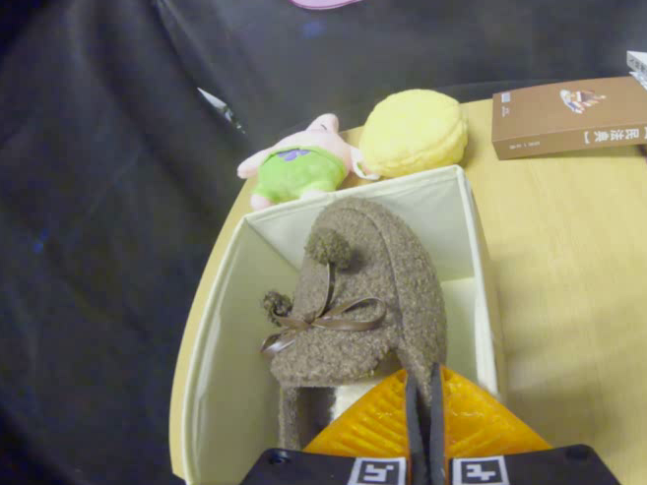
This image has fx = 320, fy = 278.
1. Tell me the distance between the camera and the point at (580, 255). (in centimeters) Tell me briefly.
26.5 cm from the camera.
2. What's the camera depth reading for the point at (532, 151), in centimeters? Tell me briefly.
35.5 cm, roughly.
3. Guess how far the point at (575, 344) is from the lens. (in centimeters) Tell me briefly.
22.2 cm or so.
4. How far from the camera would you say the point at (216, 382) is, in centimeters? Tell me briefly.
Around 21.1 cm.
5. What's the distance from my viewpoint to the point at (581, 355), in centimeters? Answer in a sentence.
It's 21.2 cm away.
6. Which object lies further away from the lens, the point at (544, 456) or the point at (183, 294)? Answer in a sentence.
That's the point at (183, 294).
